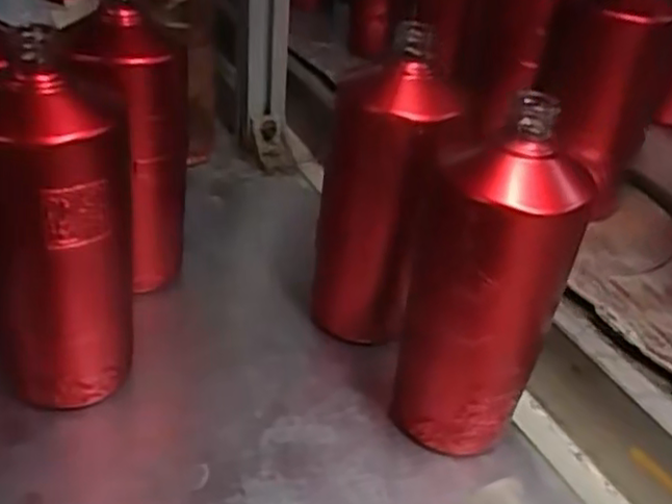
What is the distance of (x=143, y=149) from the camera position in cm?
46.8

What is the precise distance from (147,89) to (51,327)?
0.161 meters

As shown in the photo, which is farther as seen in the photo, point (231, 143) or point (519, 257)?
point (231, 143)

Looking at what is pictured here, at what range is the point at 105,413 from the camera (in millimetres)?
435

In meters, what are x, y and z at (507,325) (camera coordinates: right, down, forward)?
(0.092, 0.040, 0.388)

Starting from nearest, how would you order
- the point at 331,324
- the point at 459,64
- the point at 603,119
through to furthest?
the point at 331,324 < the point at 603,119 < the point at 459,64

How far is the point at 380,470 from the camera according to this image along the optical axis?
1.406ft

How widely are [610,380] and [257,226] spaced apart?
0.325 meters

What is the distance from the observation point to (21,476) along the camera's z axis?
15.30 inches

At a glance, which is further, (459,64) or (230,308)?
(459,64)

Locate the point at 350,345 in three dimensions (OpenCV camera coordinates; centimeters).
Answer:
(1.0, 6.7, 51.5)

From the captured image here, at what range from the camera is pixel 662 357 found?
0.489 meters

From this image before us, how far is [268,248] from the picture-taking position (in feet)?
2.005

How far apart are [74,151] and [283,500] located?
0.714 ft

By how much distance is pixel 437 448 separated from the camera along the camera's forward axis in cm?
44.3

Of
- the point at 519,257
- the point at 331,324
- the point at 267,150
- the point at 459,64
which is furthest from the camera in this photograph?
the point at 459,64

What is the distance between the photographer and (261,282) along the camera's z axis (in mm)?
566

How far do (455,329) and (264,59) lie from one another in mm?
839

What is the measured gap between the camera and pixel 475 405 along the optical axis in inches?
16.54

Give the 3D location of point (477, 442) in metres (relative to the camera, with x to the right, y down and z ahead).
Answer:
(0.086, 0.115, 0.434)

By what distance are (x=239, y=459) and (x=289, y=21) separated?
0.826 m

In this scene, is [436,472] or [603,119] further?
[603,119]

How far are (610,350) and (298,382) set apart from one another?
212mm
